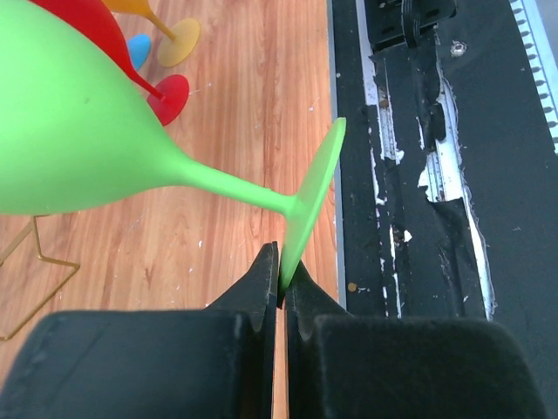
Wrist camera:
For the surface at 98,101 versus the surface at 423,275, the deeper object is the surface at 423,275.
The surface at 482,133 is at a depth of 234 millimetres.
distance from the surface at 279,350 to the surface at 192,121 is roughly 342 millimetres
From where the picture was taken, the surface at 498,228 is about 212 millimetres away.
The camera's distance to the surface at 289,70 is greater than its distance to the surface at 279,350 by 247 millimetres.
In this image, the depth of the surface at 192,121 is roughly 387 millimetres.
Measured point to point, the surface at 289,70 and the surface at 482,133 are 190 millimetres apart.
